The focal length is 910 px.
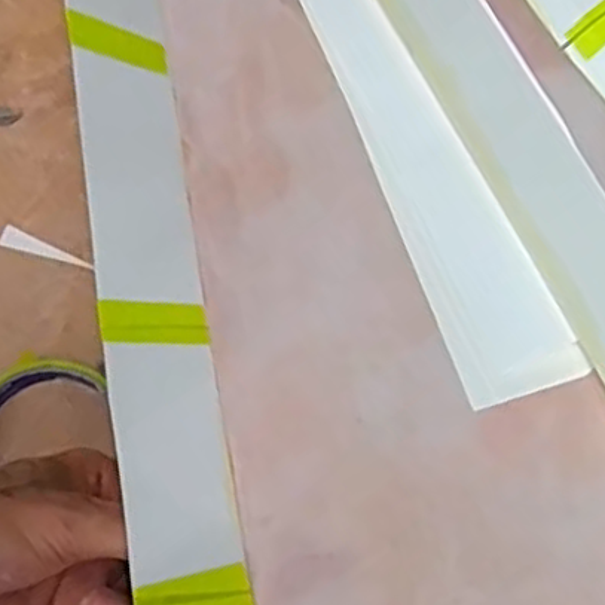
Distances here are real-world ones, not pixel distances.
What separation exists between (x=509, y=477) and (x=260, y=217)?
5.96 inches

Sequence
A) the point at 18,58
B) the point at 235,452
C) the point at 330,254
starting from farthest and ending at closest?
the point at 18,58, the point at 330,254, the point at 235,452

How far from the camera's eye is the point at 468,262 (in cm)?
38.8

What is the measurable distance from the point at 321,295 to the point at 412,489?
0.293 ft

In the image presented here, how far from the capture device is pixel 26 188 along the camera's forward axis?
55.1 centimetres

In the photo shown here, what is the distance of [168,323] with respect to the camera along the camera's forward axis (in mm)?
368

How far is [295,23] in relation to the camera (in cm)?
43.8

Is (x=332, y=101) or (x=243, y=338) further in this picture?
(x=332, y=101)

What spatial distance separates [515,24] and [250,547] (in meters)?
0.272

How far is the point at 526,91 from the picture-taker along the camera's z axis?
408mm

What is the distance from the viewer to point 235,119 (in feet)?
1.365

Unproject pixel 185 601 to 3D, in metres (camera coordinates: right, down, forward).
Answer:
(-0.041, 0.106, 0.319)

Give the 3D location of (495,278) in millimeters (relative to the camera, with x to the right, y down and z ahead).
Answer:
(82, -10, 385)

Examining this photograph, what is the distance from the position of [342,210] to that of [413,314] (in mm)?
56

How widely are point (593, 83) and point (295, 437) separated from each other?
0.217 metres

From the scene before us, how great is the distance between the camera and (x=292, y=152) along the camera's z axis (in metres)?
0.410

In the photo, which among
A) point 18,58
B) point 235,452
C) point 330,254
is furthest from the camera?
point 18,58

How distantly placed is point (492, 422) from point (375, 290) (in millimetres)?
73

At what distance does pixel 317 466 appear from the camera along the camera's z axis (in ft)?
1.169

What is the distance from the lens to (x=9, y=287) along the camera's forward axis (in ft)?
1.741

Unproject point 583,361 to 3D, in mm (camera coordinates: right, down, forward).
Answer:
(115, 24, 371)

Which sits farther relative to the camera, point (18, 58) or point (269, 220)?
point (18, 58)

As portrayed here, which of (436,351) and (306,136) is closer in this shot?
(436,351)
